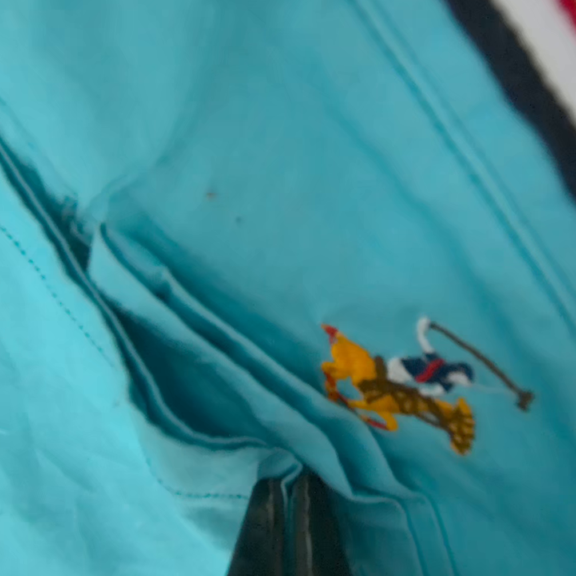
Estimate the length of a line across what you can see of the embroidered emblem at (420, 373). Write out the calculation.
Real span ≈ 2.4 cm
Edge pixels: (384, 429), (449, 330)
Apparent span = √((449 − 384)² + (429 − 330)²) = 118 px
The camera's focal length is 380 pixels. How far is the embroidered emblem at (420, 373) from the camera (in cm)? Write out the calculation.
Depth = focal length × real span ÷ apparent span = 380 × 2.4 ÷ 118 = 7.7 cm
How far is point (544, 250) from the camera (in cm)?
6.3
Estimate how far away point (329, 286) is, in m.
0.077
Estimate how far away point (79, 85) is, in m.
0.076
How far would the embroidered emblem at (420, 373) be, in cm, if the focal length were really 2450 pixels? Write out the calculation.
Depth = focal length × real span ÷ apparent span = 2450 × 2.4 ÷ 118 = 49.8 cm
